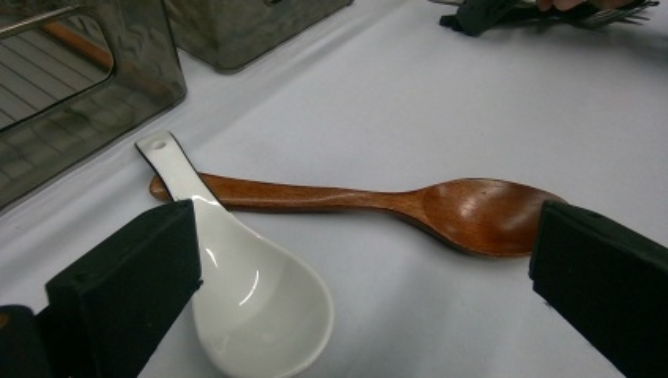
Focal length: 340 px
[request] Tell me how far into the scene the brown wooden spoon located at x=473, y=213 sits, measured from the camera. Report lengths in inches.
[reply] 6.1 in.
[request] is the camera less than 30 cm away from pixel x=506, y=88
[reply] Yes.
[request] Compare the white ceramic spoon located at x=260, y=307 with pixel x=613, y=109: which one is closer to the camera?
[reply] The white ceramic spoon located at x=260, y=307.
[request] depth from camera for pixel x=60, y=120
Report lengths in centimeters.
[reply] 14.0 cm.
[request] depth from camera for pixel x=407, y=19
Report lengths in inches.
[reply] 11.1 in.
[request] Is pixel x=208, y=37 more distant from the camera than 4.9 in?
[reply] Yes.
